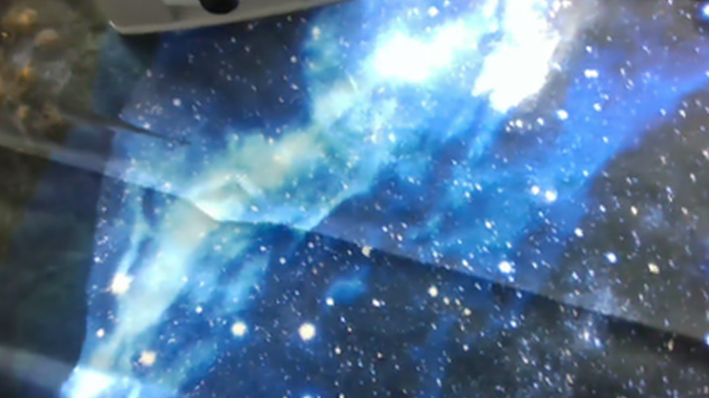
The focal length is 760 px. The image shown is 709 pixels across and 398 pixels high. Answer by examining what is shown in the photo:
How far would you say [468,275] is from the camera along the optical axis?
43.4 cm

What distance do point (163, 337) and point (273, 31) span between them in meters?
0.21

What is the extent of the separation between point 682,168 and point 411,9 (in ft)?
0.63

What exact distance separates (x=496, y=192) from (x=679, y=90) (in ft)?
0.42

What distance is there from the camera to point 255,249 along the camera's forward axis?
1.461 feet

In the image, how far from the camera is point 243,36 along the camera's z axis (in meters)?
0.50

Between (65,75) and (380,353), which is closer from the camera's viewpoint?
(380,353)

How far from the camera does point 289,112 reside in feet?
1.56

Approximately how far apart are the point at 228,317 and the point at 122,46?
0.20 meters

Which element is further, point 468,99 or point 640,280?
point 468,99

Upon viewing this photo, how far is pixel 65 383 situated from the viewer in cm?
42.3

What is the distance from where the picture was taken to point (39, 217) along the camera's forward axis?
46.0cm

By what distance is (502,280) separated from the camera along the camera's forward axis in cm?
43.2

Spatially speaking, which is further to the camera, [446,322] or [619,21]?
[619,21]

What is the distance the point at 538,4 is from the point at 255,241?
23.3 cm

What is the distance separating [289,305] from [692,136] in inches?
10.07

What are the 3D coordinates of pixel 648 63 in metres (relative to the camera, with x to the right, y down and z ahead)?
(0.179, -0.082, 0.474)

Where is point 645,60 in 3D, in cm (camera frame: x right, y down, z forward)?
(17.7, -8.4, 47.5)

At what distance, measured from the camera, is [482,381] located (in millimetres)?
413

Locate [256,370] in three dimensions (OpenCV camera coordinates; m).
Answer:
(-0.054, 0.095, 0.421)

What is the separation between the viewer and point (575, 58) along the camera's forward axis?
1.568 feet
